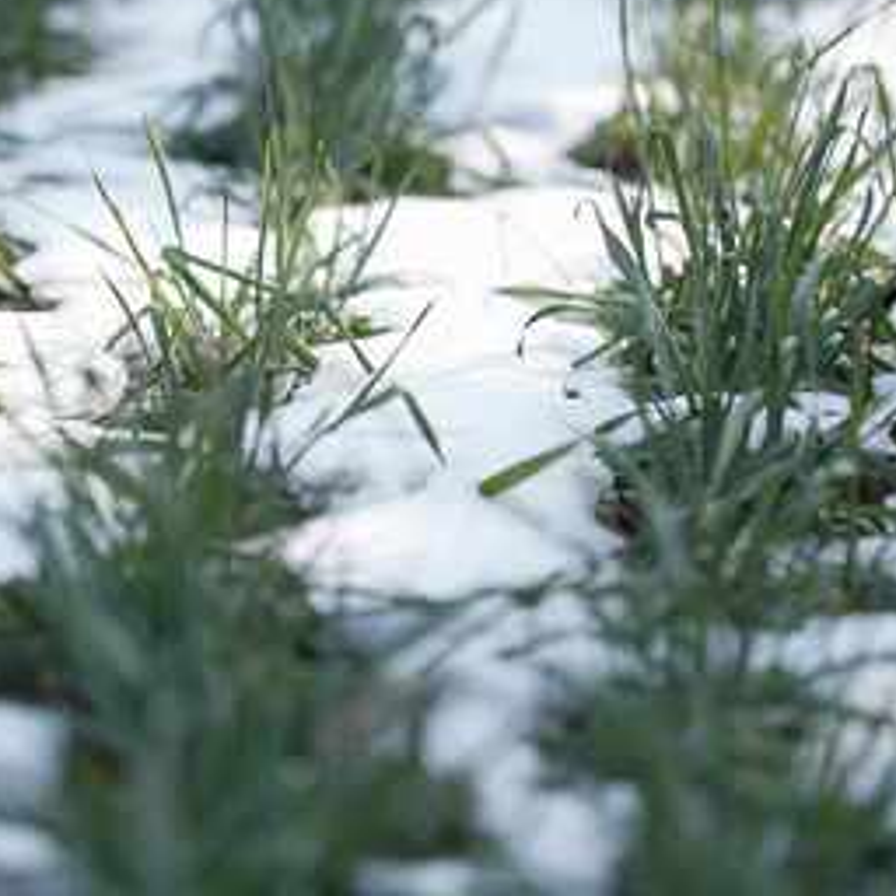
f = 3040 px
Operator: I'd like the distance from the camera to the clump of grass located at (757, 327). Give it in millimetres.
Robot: About 1243mm
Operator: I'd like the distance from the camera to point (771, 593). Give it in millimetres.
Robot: About 1081mm
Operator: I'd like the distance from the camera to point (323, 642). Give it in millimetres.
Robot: About 1073mm
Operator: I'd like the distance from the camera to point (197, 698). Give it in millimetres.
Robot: About 987mm
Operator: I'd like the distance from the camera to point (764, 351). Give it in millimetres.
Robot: About 1205mm
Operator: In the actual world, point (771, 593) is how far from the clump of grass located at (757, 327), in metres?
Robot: About 0.190m
